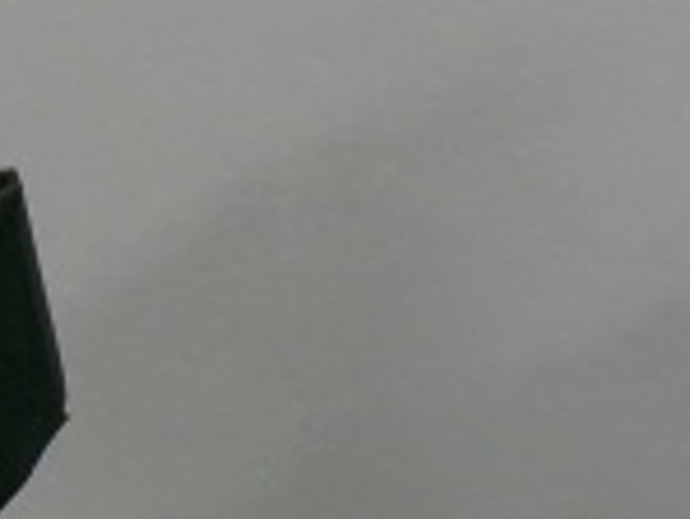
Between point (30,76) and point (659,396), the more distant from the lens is point (30,76).
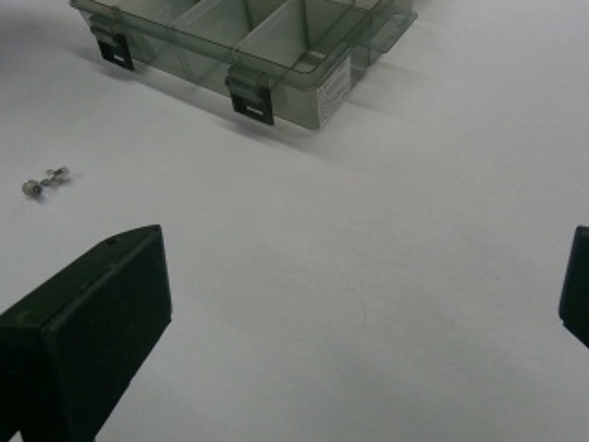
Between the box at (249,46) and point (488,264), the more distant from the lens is the box at (249,46).
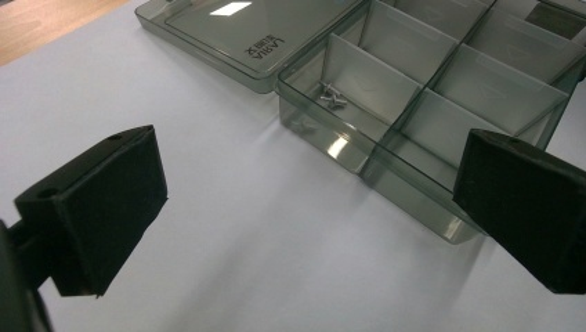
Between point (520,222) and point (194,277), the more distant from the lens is point (194,277).
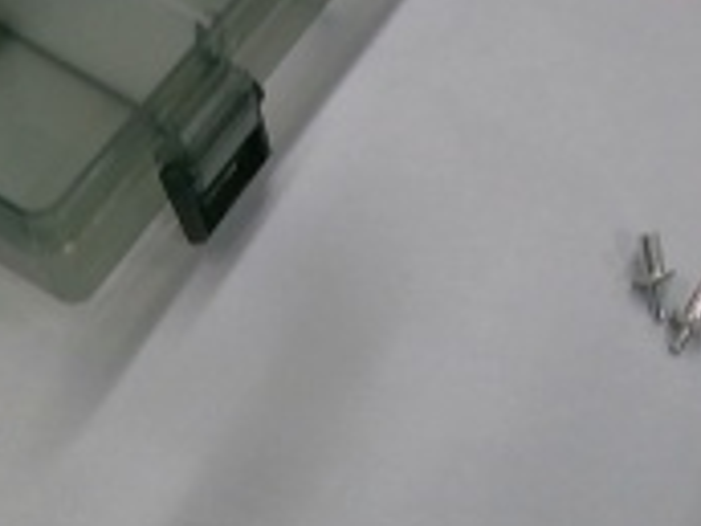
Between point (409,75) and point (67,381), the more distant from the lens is point (409,75).
